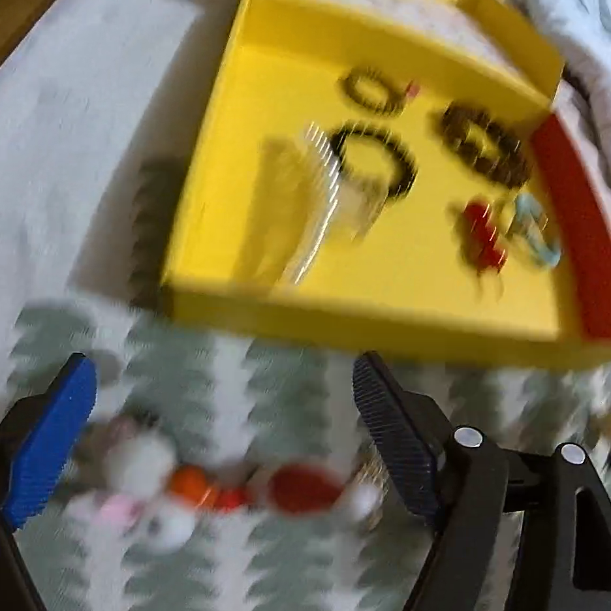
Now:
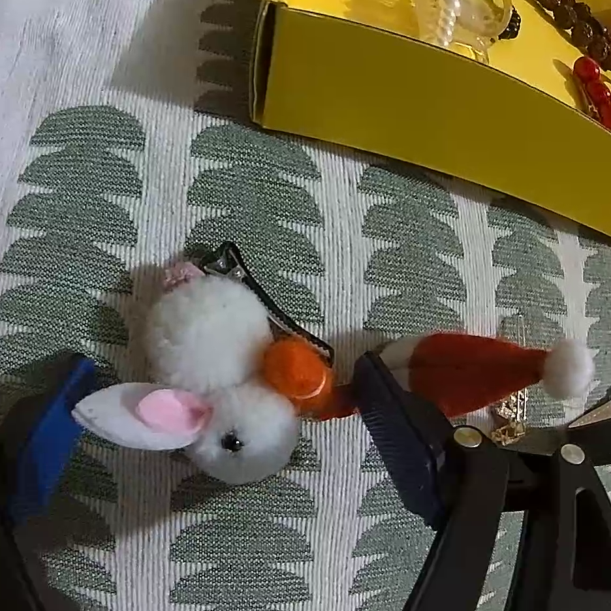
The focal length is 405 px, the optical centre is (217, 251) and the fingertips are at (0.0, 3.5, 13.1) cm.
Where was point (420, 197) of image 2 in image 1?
[295, 359]
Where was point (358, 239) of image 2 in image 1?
[244, 395]
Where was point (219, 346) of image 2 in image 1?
[145, 475]
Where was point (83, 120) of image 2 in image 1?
[52, 308]
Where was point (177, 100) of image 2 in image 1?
[118, 297]
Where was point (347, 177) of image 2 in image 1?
[238, 349]
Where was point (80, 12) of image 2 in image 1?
[44, 205]
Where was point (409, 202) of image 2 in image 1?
[286, 364]
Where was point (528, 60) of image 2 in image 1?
[415, 217]
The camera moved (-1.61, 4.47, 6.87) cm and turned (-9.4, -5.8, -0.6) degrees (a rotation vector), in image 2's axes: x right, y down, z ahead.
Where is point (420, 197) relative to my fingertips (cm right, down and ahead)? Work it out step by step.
In image 1: (295, 359)
Lens distortion: too large to triangulate
Depth by eye ≈ 14.3 cm
Right of the camera ≈ 7.9 cm
Down from the camera ≈ -2.1 cm
Offset = (right, down, depth) - fingertips = (7.9, -2.1, 14.3) - (0.0, 3.5, 13.1) = (7.9, -5.6, 1.2) cm
Between the fingers? no
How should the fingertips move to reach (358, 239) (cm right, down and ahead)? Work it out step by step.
In image 1: (244, 395)
Lens distortion: too large to triangulate
Depth by eye ≈ 13.6 cm
Right of the camera ≈ 4.9 cm
Down from the camera ≈ -0.4 cm
Offset = (right, down, depth) - fingertips = (4.9, -0.4, 13.6) - (0.0, 3.5, 13.1) = (4.9, -3.9, 0.5) cm
Between the fingers? no
